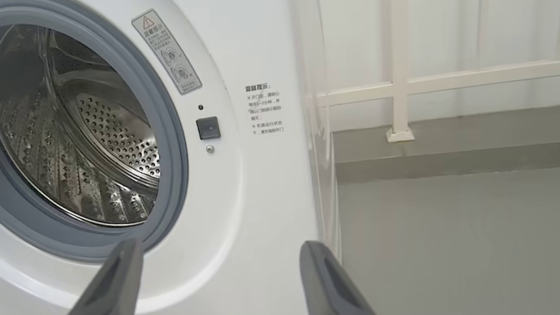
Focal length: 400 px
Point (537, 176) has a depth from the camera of 114.4 cm.
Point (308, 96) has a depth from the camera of 39.9 cm.
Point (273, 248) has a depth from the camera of 43.1 cm.
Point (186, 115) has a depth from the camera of 40.5 cm.
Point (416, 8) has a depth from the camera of 121.9 cm.
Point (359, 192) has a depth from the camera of 122.4 cm.
